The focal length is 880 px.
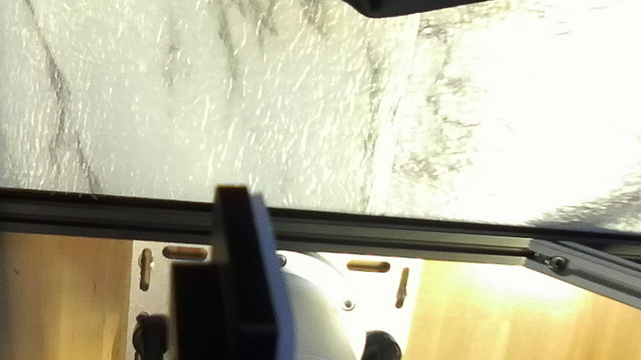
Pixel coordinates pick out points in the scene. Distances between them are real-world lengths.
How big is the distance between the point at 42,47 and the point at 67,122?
0.047 meters

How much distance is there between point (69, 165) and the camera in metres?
0.527

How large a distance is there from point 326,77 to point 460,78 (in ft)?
0.259

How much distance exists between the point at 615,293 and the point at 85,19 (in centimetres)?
35.2

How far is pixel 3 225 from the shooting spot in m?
0.519

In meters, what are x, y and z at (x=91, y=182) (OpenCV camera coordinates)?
(-0.141, 0.001, 0.533)

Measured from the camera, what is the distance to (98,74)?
512 millimetres

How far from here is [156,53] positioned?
514 millimetres

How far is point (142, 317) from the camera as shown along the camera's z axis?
56.9 cm

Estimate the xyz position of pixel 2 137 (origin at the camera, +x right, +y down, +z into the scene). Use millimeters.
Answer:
(-192, -27, 514)

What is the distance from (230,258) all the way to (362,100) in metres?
0.431

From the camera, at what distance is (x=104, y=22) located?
1.651 ft

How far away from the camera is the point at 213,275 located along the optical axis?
128 mm

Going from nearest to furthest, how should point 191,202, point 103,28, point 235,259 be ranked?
point 235,259, point 103,28, point 191,202

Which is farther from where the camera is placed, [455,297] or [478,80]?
[455,297]

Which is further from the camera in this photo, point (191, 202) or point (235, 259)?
point (191, 202)

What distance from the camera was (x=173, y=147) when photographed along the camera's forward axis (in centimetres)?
53.4

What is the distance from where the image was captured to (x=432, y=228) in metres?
0.576

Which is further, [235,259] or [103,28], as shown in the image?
[103,28]

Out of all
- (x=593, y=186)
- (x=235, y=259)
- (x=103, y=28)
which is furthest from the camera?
(x=593, y=186)

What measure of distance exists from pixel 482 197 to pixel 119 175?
0.226 meters

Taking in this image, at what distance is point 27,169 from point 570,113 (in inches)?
12.97

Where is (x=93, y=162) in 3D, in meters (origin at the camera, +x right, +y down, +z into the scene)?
(-0.139, -0.011, 0.529)
